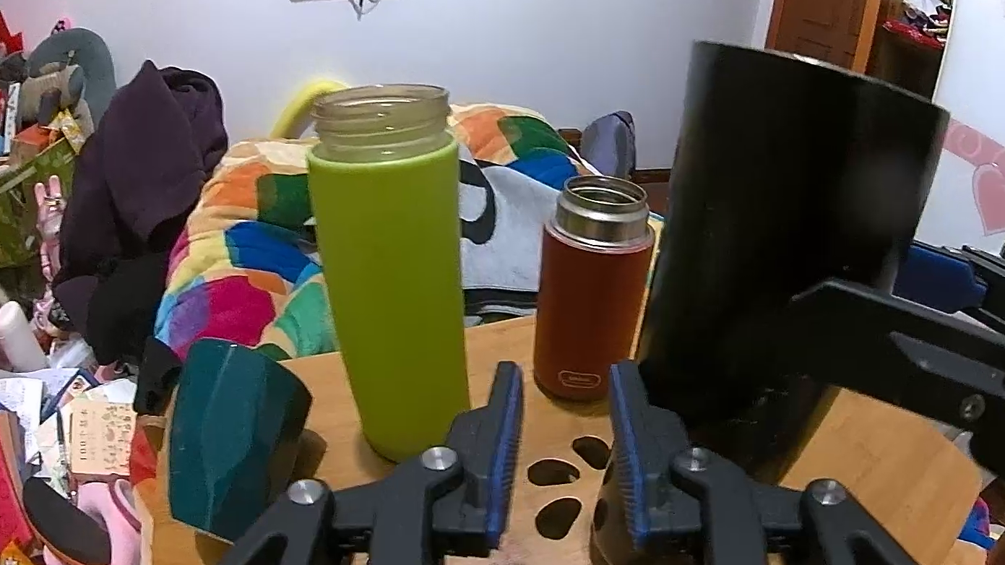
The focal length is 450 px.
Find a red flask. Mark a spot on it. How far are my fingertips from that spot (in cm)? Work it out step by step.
Where the fingertips would meet: at (568, 380), depth ≈ 13.1 cm
Red flask: at (594, 295), depth ≈ 23.1 cm
Forward = object depth - fingertip depth = 23.1 - 13.1 = 10.0 cm
Right of the fingertips ≈ 1.4 cm
Down from the fingertips ≈ -1.8 cm
Straight-line distance = √(forward² + right² + down²) = √(10.0² + 1.4² + (-1.8)²) = 10.3 cm
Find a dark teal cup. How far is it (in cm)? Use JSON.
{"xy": [226, 440], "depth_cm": 13.6}
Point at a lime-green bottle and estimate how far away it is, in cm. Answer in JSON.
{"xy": [389, 274], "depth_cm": 15.9}
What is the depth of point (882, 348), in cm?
6.6
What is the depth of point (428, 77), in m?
1.548
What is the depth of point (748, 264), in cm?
8.0
